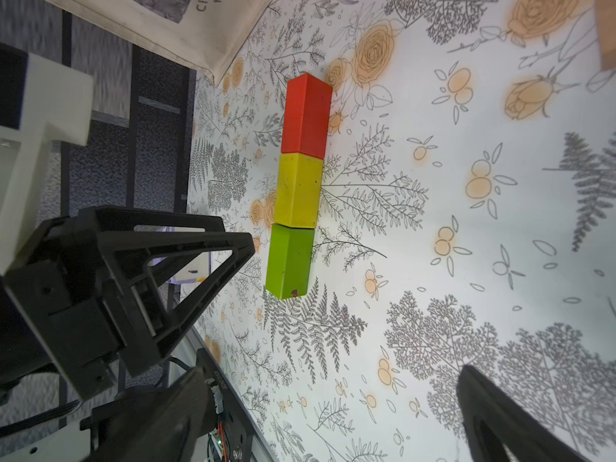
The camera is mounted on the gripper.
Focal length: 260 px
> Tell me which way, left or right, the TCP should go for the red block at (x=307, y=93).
Should be left.
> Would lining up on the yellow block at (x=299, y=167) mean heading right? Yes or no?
No.
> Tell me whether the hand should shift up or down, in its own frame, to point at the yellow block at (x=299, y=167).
It's up in the gripper's frame.
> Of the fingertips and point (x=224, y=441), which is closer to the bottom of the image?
Point (x=224, y=441) is closer to the bottom edge than the fingertips.
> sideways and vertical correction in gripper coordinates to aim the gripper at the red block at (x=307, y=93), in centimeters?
In the end effector's frame, pointing the fingers straight at the red block at (x=307, y=93) calls for a shift of 1.9 centimeters left and 8.8 centimeters up.
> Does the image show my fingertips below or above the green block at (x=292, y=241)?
The fingertips appear below the green block at (x=292, y=241) in the image.
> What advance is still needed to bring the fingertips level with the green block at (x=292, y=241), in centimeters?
About 14.0 centimeters along the axis.
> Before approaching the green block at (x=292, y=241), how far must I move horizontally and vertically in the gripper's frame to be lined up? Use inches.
The gripper should go 1.3 inches left and 0.8 inches down.
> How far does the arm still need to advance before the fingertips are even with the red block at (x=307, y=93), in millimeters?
It's 177 millimeters.
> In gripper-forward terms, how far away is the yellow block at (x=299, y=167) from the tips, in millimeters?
About 158 millimeters along the axis.
